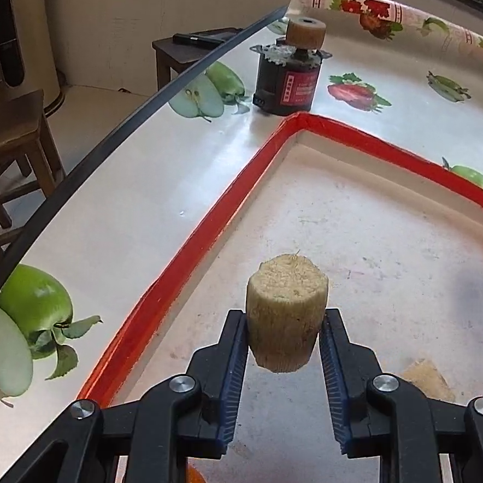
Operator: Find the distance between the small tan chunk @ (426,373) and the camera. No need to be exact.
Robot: 14 centimeters from the camera.
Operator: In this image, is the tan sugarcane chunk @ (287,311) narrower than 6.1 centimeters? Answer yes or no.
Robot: Yes
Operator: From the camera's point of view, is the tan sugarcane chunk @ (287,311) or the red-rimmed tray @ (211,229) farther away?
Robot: Looks like the red-rimmed tray.
